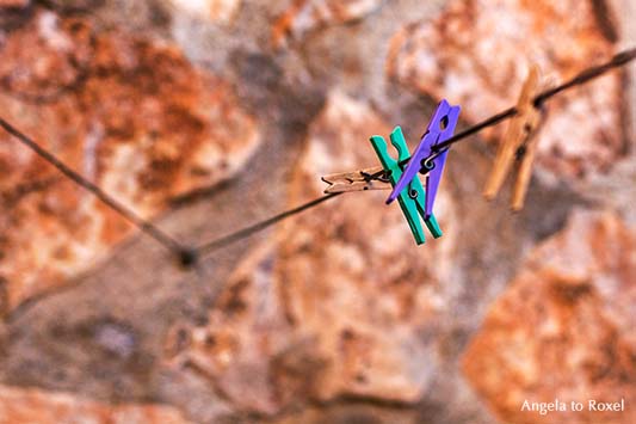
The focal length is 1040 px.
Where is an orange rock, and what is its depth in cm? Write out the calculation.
Position in the image: (329, 289)
Edge pixels: (275, 411), (389, 129)
Span in pixels = sqrt((389 - 275)^2 + (411 - 129)^2) = 304 px
True span ≈ 22.8 cm
Depth = focal length * true span / span in pixels = 1040 * 22.8 / 304 = 78.0 cm
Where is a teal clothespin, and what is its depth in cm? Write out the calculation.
Position in the image: (412, 190)
Edge pixels: (378, 135), (425, 240)
Span in pixels = sqrt((425 - 378)^2 + (240 - 135)^2) = 115 px
True span ≈ 6.4 cm
Depth = focal length * true span / span in pixels = 1040 * 6.4 / 115 = 57.9 cm
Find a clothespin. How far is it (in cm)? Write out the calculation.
Position in the image: (518, 143)
Edge pixels: (511, 207), (537, 67)
Span in pixels = sqrt((537 - 511)^2 + (207 - 67)^2) = 142 px
True span ≈ 8.3 cm
Depth = focal length * true span / span in pixels = 1040 * 8.3 / 142 = 60.8 cm
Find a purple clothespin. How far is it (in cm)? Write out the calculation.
Position in the image: (426, 151)
Edge pixels: (390, 202), (449, 104)
Span in pixels = sqrt((449 - 390)^2 + (202 - 104)^2) = 114 px
True span ≈ 6.3 cm
Depth = focal length * true span / span in pixels = 1040 * 6.3 / 114 = 57.5 cm
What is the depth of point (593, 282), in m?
0.84
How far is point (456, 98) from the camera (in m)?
0.80
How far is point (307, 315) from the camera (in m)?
0.78
